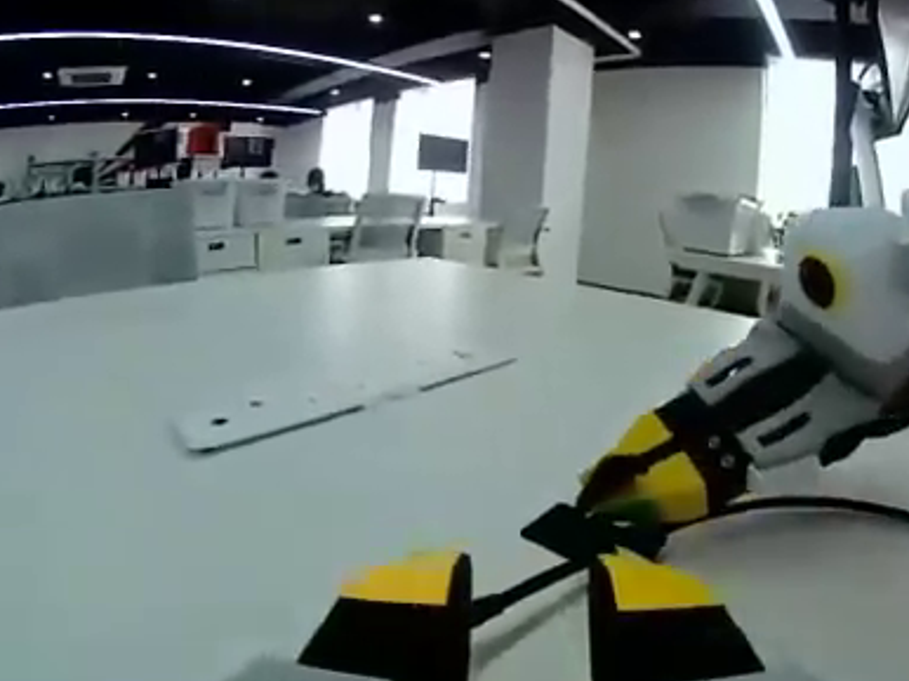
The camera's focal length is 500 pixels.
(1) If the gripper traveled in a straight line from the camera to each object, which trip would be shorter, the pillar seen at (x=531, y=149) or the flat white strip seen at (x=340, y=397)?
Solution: The flat white strip
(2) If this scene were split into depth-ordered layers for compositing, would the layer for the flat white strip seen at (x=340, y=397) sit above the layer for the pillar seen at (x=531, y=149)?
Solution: Yes
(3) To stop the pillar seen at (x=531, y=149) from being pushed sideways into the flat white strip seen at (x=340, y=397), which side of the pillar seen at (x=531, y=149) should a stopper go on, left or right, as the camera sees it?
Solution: Left
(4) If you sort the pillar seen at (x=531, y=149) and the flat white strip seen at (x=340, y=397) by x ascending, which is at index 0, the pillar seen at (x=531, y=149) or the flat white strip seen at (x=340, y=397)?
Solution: The flat white strip
